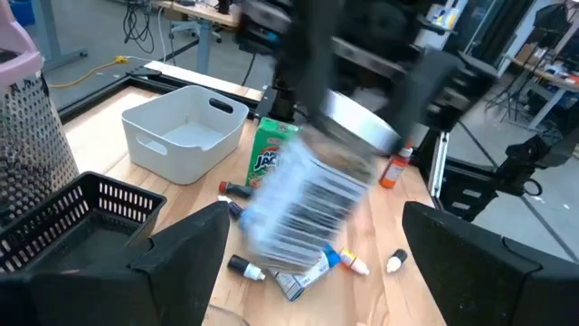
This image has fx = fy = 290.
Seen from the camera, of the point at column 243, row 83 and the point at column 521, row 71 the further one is the point at column 521, row 71.
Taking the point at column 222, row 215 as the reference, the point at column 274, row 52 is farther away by 100 mm.
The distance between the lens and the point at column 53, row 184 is 347 mm.
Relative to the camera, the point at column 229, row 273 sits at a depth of 367 mm.
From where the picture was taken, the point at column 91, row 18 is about 3321 mm away.
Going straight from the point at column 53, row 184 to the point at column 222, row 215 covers 362 mm.
